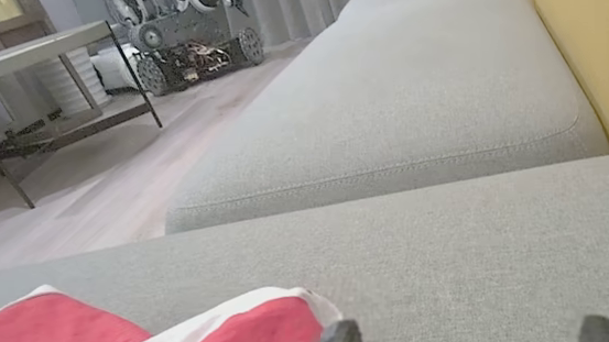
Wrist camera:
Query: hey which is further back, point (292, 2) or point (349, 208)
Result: point (292, 2)
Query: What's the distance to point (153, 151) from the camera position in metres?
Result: 2.4
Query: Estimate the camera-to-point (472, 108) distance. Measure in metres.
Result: 0.7
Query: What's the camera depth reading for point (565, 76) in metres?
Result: 0.7
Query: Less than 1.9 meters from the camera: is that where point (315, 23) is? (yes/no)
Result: no
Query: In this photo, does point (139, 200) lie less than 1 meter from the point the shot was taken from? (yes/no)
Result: no
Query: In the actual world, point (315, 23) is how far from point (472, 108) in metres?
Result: 3.5
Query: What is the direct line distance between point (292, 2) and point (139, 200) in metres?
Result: 2.4
